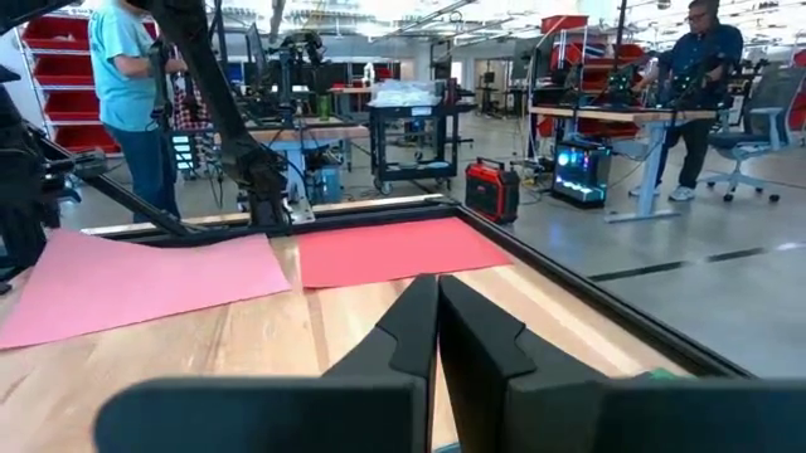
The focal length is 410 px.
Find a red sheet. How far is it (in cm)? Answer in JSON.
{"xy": [350, 257], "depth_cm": 63.7}
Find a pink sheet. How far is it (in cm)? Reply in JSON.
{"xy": [107, 283], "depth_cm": 57.0}
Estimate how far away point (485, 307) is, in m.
0.08
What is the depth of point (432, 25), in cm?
444.8
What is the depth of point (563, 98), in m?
3.66
